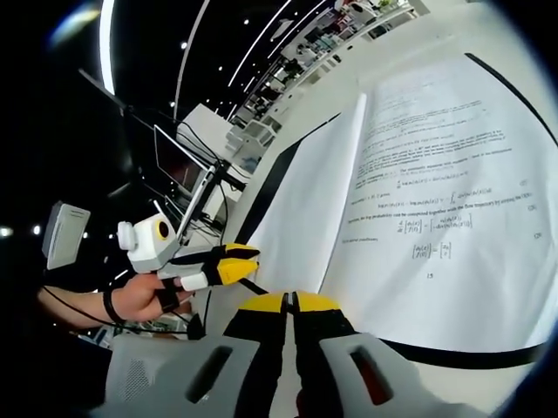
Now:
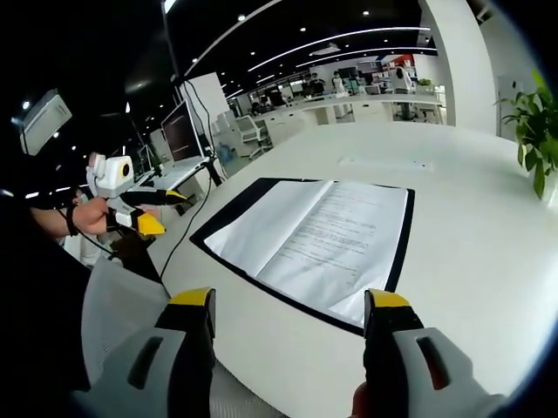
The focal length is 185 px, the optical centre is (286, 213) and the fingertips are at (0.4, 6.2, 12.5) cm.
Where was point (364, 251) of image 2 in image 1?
[505, 144]
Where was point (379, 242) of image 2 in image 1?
[510, 116]
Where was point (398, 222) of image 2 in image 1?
[495, 82]
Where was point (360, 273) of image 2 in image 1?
[541, 196]
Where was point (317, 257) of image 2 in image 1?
[432, 206]
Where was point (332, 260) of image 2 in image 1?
[470, 197]
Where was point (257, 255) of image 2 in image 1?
[305, 261]
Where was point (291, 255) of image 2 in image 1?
[372, 231]
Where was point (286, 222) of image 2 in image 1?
[333, 175]
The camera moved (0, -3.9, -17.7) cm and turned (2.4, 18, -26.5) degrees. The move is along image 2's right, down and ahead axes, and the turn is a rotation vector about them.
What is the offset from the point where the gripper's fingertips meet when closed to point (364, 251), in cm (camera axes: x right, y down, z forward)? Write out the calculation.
In image 1: (505, 144)
Lens distortion: too large to triangulate
Depth by eye ≈ 25.7 cm
Right of the camera ≈ 11.7 cm
Down from the camera ≈ 5.8 cm
From the fingertips = (right, down, depth) − fingertips = (11.7, 5.8, 25.7) − (0.4, 6.2, 12.5) = (11.3, -0.4, 13.2) cm
Between the fingers? no
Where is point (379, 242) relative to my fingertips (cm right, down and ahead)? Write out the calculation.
In image 1: (510, 116)
Lens distortion: too large to triangulate
Depth by eye ≈ 26.0 cm
Right of the camera ≈ 14.6 cm
Down from the camera ≈ 4.6 cm
From the fingertips = (right, down, depth) − fingertips = (14.6, 4.6, 26.0) − (0.4, 6.2, 12.5) = (14.2, -1.6, 13.5) cm
Between the fingers? no
